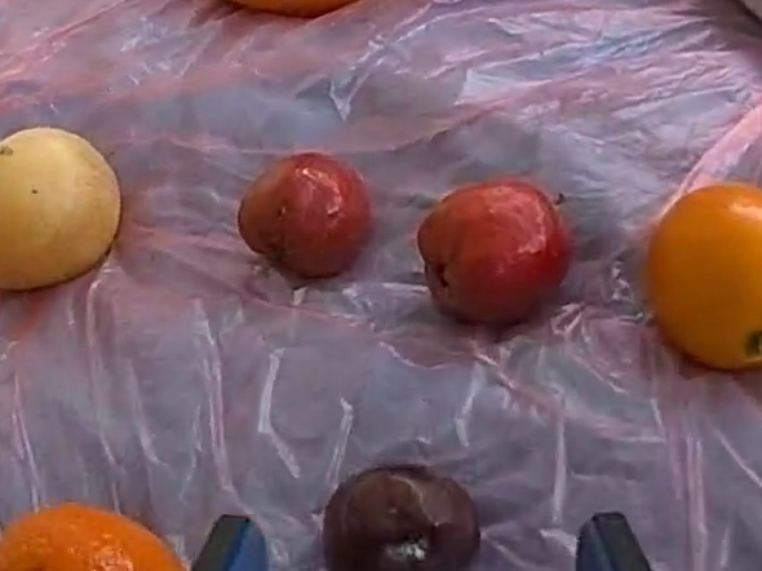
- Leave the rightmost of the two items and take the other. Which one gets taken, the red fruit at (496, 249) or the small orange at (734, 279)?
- the red fruit
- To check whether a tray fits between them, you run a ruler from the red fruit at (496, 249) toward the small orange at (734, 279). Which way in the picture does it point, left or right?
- right
